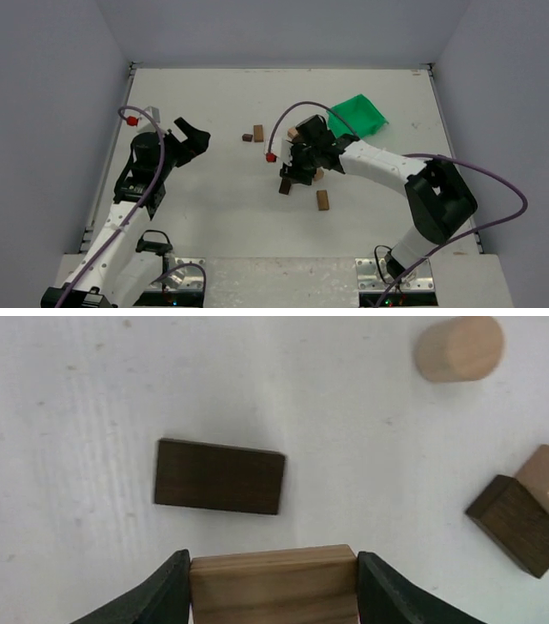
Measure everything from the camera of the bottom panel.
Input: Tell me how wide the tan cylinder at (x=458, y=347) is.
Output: approx. 2.9 cm
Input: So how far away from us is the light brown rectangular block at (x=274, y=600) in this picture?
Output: approx. 13.4 cm
